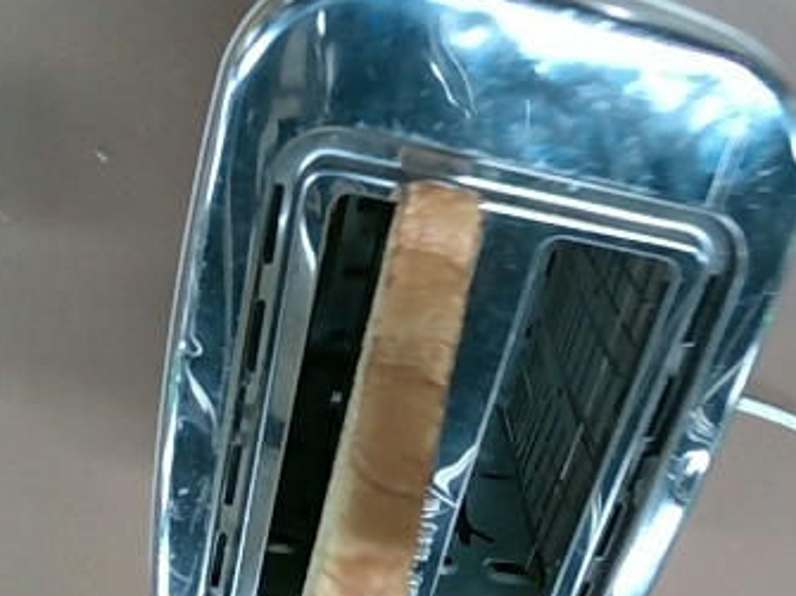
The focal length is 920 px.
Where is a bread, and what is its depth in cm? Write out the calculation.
Position in the image: (386, 457)
Edges: (328, 495), (421, 517)
Apparent size = sqrt((421 - 328)^2 + (517 - 495)^2) = 96 px
Actual size: about 1.9 cm
Depth = focal length * actual size / apparent size = 920 * 1.9 / 96 = 18.2 cm
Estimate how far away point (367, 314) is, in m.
0.236
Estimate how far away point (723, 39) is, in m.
0.212
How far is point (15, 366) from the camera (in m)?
0.425
